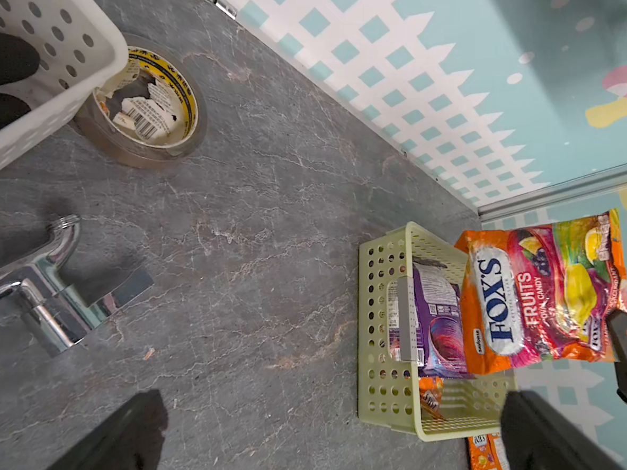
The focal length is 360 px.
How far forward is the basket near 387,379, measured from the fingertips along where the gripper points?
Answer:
That'd be 19.7 centimetres.
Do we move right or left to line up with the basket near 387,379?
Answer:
Right for the basket near 387,379.
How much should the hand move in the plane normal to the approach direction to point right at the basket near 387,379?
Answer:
You'd move 6.4 centimetres to the right and 22.5 centimetres down.
